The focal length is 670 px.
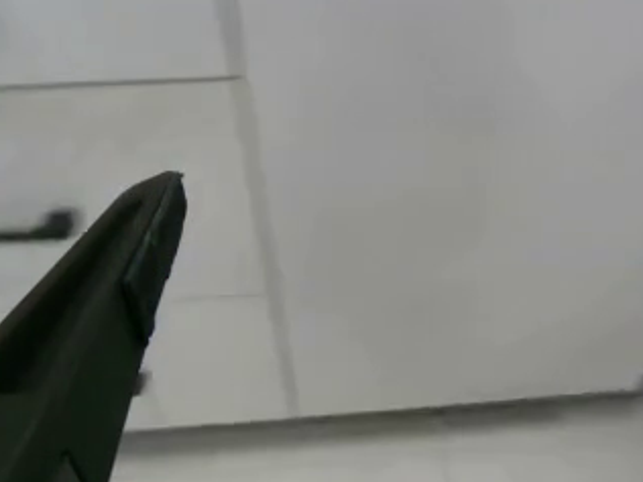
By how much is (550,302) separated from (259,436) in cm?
41.6

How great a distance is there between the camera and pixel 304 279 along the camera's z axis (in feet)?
1.921

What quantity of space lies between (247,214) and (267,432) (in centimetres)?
41.5

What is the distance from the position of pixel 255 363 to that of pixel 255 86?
31.4 cm

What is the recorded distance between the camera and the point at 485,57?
0.433 metres

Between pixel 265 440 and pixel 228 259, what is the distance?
366mm

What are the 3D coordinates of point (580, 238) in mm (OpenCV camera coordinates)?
(224, -2, 558)

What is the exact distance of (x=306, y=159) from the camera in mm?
492

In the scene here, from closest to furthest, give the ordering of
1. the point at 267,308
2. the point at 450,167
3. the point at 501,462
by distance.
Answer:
the point at 450,167
the point at 267,308
the point at 501,462

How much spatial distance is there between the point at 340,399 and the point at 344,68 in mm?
399

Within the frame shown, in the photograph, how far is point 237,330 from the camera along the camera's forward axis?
2.075ft

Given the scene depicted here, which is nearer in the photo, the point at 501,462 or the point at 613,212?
the point at 613,212

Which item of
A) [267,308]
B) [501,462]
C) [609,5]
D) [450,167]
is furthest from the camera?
[501,462]

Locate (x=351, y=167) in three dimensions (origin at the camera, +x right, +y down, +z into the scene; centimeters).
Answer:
(2.3, -5.4, 49.7)

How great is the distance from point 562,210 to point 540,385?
0.883ft

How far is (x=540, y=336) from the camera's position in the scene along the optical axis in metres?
0.661

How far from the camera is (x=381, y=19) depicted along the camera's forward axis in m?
0.414

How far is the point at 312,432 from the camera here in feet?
2.786

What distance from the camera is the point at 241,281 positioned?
0.584 meters

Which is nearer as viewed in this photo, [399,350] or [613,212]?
[613,212]

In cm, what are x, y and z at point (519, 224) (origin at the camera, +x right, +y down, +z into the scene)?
(16.5, -1.3, 54.3)

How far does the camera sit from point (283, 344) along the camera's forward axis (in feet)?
2.132
